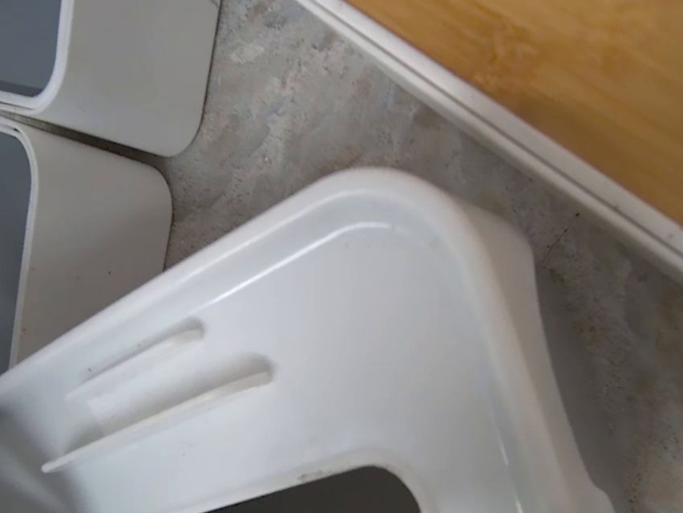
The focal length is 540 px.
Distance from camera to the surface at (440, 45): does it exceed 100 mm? Yes
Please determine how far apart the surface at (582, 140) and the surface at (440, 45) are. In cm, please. 4.0
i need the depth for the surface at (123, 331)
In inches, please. 5.5
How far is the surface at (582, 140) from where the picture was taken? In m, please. 0.111
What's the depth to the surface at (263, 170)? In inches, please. 9.3
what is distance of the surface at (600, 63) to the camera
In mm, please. 112
